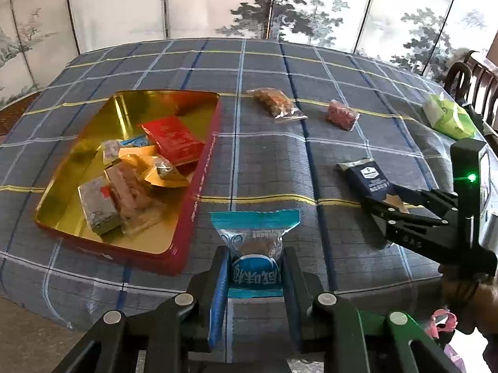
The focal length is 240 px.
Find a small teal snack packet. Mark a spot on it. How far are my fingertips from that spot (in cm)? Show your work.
Where the fingertips would meet: at (256, 255), depth: about 13.1 cm
Small teal snack packet: at (252, 235), depth: about 12.4 cm
Ahead = object depth - fingertip depth = 12.4 - 13.1 = -0.7 cm
Right of the fingertips: about -0.2 cm
Down from the fingertips: about -1.3 cm
Total distance = sqrt(ahead^2 + right^2 + down^2) = sqrt((-0.7)^2 + (-0.2)^2 + (-1.3)^2) = 1.5 cm
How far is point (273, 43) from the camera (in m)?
0.593
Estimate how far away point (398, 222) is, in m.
0.204
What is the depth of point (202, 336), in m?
0.065
